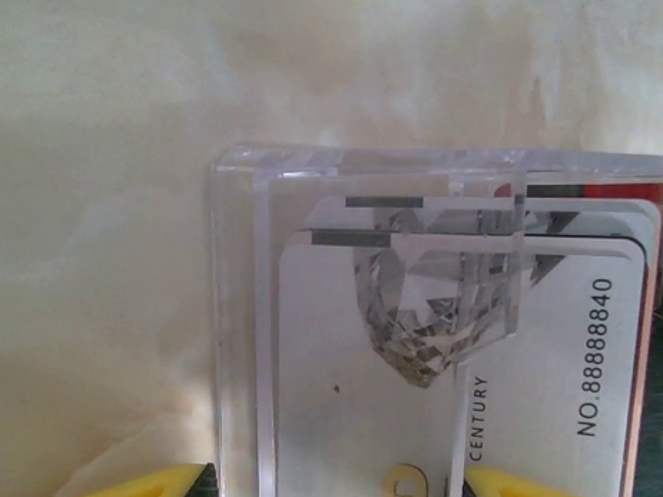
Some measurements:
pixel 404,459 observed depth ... 9 centimeters
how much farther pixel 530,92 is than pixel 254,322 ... 5 centimeters
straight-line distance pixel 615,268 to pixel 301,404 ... 5 centimeters
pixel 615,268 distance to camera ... 8 centimeters
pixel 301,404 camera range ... 9 centimeters
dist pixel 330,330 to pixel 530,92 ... 10 centimeters
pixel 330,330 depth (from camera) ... 9 centimeters
